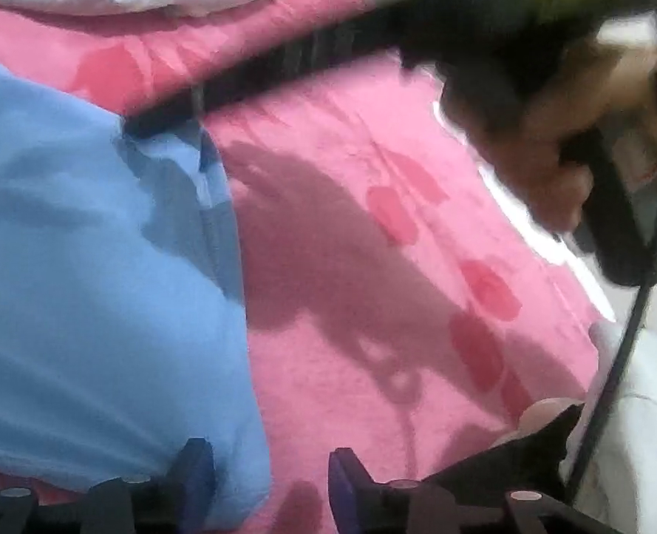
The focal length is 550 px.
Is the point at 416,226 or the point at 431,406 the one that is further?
the point at 416,226

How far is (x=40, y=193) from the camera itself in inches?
6.54

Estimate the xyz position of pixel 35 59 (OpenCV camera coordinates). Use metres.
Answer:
(-0.132, -0.100, 0.218)

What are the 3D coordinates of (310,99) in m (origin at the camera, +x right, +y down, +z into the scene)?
(-0.010, -0.111, 0.353)

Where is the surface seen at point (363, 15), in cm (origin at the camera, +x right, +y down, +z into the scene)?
(1.0, -6.6, 13.5)

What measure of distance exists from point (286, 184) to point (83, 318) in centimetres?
14.4

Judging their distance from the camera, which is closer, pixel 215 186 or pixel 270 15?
pixel 215 186

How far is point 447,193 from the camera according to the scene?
1.263 ft

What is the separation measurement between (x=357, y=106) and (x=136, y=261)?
0.258 m

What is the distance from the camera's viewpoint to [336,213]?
0.284 metres

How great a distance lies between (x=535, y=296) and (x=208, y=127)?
0.811 feet

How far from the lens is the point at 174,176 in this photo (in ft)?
0.691

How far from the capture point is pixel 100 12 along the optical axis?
0.818 feet

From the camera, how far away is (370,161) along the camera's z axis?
345 millimetres

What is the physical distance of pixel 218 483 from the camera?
14.4cm

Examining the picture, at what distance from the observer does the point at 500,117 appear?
7.33 inches

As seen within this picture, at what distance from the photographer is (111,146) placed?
19.9 centimetres

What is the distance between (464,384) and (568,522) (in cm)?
18.1

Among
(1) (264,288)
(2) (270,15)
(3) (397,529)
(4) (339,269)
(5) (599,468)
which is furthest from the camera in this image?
(2) (270,15)

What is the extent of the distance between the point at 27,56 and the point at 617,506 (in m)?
0.280

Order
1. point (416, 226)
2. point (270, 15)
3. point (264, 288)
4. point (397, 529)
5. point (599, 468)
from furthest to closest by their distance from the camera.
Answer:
point (270, 15)
point (416, 226)
point (264, 288)
point (599, 468)
point (397, 529)

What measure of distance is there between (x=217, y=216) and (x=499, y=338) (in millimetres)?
180

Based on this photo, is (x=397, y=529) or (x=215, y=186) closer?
(x=397, y=529)
